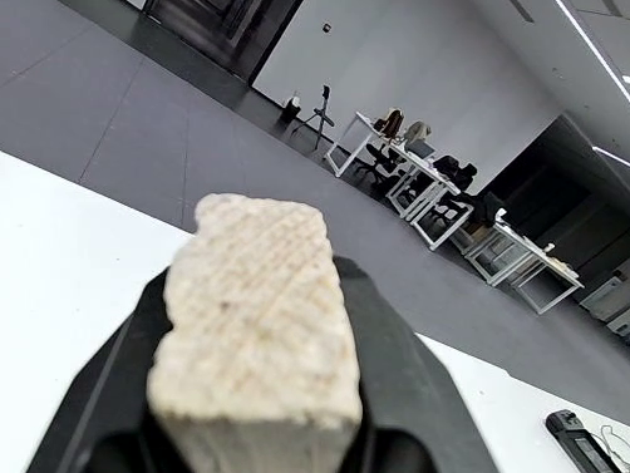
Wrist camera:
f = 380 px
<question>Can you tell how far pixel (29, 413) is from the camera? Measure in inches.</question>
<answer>It's about 8.7 in away.</answer>
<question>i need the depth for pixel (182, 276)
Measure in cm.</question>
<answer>6.5 cm from the camera.</answer>
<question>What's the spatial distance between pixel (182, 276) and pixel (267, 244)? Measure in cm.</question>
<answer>Looks like 1.6 cm.</answer>
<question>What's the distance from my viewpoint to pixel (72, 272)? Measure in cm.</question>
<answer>It's roughly 32.2 cm from the lens.</answer>
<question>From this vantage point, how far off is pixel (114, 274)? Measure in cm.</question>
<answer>It's roughly 35.2 cm from the lens.</answer>
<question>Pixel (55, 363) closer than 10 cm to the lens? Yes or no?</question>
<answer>No.</answer>
